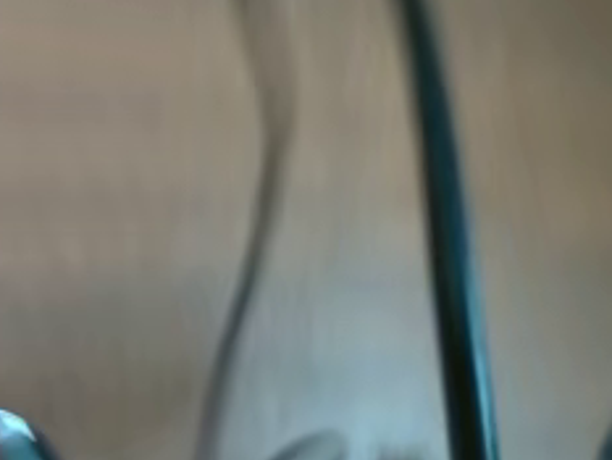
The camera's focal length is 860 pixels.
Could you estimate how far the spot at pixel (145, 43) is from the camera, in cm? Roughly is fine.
30 centimetres.
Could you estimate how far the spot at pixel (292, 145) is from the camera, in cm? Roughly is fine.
32 centimetres.
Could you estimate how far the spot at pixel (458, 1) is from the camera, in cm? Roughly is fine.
39 centimetres.
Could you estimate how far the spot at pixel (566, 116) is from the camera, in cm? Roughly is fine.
41 centimetres.
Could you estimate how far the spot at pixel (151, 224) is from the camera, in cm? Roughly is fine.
29 centimetres.
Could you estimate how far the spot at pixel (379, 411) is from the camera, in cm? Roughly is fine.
31 centimetres.
